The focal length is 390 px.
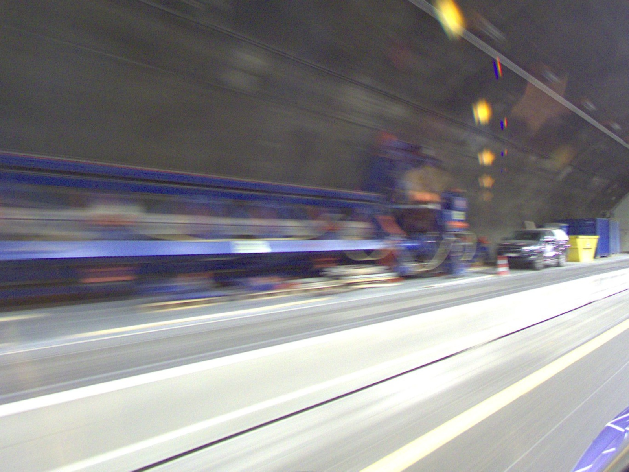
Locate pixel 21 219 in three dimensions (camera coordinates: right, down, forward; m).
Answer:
(-4.91, -0.26, 6.43)

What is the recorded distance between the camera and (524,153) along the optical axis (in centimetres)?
2050

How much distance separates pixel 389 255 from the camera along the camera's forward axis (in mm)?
11771

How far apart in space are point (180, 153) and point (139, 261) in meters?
3.36

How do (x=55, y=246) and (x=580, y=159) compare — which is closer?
(x=55, y=246)

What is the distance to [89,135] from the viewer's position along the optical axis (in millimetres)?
8571

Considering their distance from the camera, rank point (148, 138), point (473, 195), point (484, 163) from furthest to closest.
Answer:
point (473, 195), point (484, 163), point (148, 138)

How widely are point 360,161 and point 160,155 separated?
23.4 feet

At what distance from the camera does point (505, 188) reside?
22.0 meters

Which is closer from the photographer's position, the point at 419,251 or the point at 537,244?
the point at 419,251

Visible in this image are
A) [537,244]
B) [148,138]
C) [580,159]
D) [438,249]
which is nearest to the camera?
[148,138]

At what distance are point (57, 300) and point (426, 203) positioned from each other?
36.8ft

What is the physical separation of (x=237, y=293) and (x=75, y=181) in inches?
148

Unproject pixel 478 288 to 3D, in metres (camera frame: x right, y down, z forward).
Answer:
(4.50, 1.40, 10.82)

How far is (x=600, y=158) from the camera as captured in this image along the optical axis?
2607cm

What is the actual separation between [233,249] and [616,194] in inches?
1543

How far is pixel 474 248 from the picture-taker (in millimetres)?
18477

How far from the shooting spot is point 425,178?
14.4 meters

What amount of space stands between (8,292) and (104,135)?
12.2 ft

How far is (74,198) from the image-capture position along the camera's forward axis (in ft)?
28.8

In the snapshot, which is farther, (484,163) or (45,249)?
(484,163)

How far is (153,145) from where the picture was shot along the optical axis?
950 cm

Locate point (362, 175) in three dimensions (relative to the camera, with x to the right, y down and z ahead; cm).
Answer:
(177, -216, 1455)
